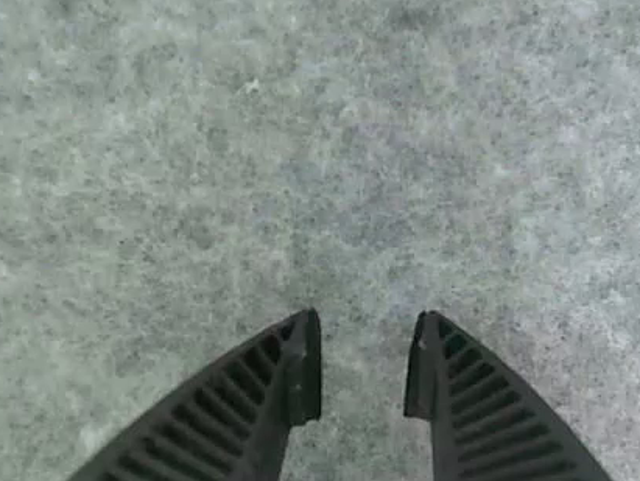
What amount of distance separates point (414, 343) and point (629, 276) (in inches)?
2.06

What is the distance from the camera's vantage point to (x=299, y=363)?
0.115 metres

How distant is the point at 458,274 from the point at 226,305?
4.6cm

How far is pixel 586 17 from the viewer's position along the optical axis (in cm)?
14.5

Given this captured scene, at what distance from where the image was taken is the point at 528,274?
0.463ft

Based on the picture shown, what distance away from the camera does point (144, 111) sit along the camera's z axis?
13.6 centimetres

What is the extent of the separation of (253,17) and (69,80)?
3.7cm

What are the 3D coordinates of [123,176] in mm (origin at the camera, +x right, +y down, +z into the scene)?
(-37, -12, 135)

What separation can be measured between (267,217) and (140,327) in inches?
1.22

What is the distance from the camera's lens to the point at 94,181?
5.29 inches

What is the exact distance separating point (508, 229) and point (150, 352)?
0.074 meters

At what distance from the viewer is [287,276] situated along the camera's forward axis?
0.448 feet

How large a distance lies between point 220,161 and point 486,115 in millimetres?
55

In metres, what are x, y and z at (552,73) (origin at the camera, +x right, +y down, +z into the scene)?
(0.049, -0.035, 0.144)

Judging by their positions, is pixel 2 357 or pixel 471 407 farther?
pixel 2 357

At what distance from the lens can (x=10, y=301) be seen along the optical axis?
0.132 meters

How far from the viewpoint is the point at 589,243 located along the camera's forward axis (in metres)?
0.142

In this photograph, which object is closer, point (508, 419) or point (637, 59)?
point (508, 419)

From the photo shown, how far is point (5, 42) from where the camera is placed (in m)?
0.134

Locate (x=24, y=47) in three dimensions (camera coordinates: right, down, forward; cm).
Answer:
(-5.5, -3.6, 13.4)

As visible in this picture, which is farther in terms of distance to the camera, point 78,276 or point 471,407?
point 78,276
